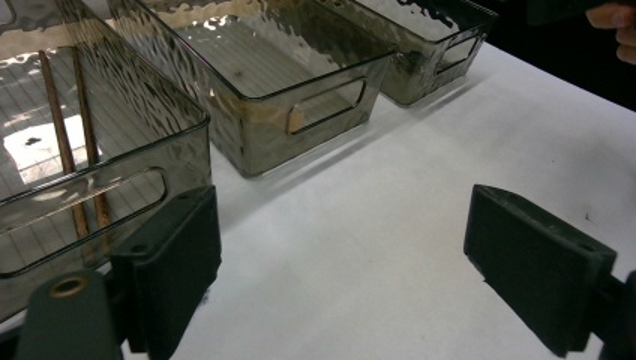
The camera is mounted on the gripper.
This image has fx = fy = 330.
What depth does the camera see the surface at (512, 270) at? A rough figure will do.
Answer: approx. 8 centimeters
What's the camera depth reading for the surface at (363, 98)? A rough figure will do.
Answer: approx. 29 centimeters
Using depth, how far is the surface at (449, 293) from the surface at (401, 128)? A rough figure will do.
Answer: approx. 17 centimeters
